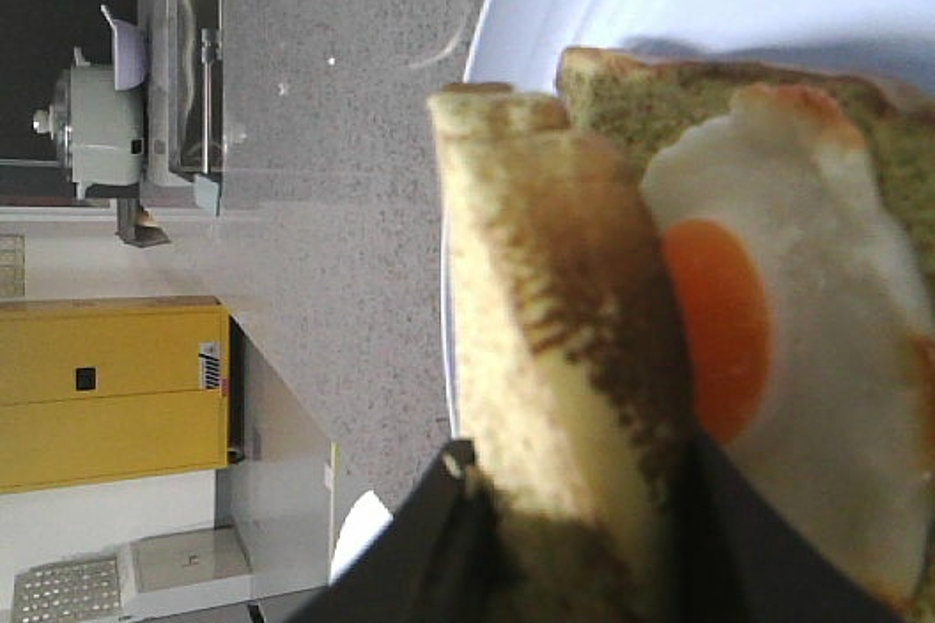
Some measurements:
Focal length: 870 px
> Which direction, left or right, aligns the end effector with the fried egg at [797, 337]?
right
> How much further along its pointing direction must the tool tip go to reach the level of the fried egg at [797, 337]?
approximately 2.0 cm
